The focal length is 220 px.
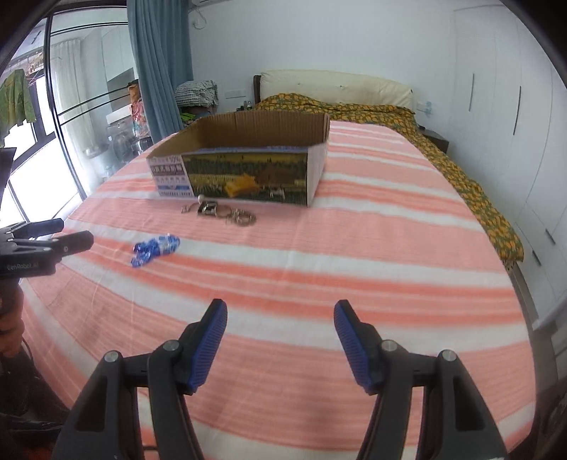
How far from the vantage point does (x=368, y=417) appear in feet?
0.367

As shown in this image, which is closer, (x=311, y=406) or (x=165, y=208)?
(x=311, y=406)

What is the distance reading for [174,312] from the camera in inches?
7.34

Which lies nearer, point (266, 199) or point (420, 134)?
point (266, 199)

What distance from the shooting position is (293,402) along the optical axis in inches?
5.04

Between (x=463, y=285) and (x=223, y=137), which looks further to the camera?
(x=223, y=137)

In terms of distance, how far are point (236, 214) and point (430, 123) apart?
9.346ft

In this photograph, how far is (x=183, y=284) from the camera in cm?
21.1

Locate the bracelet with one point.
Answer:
(153,249)

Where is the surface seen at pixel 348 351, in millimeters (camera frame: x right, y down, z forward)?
(31, 48, 87)

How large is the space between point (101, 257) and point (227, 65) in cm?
264.8

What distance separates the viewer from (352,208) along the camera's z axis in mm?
289

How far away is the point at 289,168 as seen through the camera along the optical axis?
0.856 ft

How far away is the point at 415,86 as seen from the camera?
63.04 inches

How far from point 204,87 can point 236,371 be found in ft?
8.657

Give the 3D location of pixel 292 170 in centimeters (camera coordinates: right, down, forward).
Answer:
(1.5, -9.3, 26.2)

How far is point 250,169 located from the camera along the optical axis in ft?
0.898

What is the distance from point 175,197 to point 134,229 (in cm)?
9.4
